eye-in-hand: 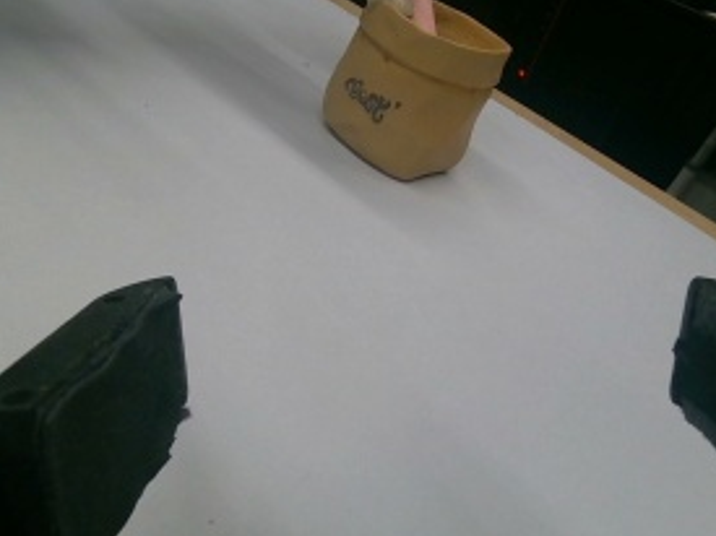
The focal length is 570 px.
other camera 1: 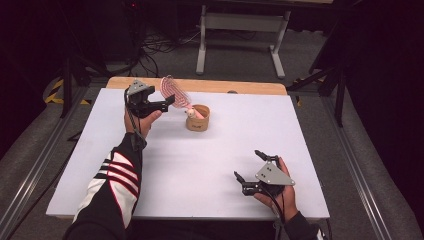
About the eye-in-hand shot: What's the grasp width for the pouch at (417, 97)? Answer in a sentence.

I'd put it at 7.6 cm.

